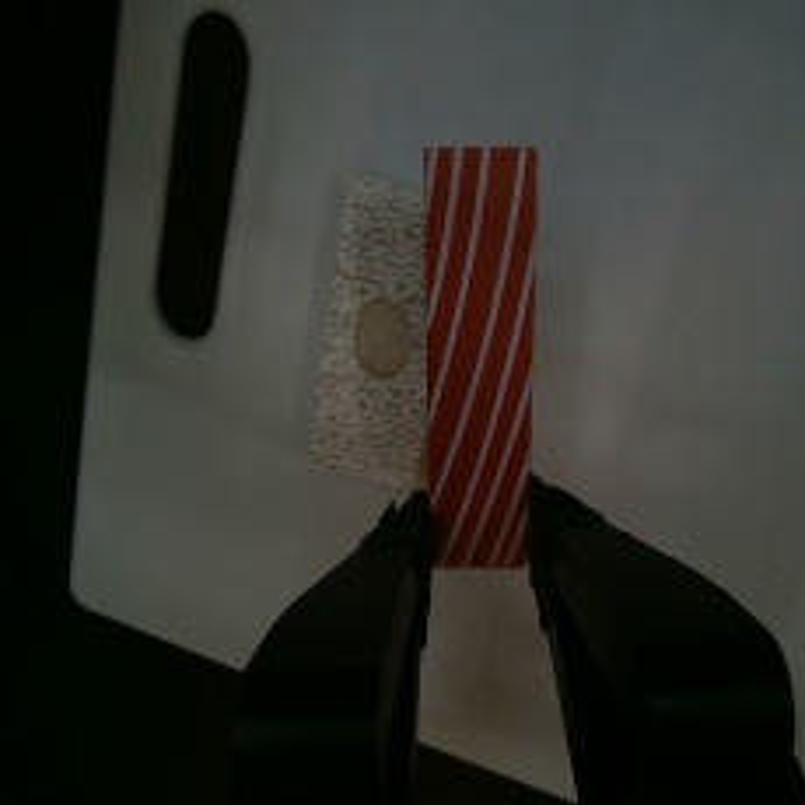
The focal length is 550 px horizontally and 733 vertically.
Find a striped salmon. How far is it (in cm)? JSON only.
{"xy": [477, 355], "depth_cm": 13.0}
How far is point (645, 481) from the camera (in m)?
0.200
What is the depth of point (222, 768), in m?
0.243
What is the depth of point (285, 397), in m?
0.202
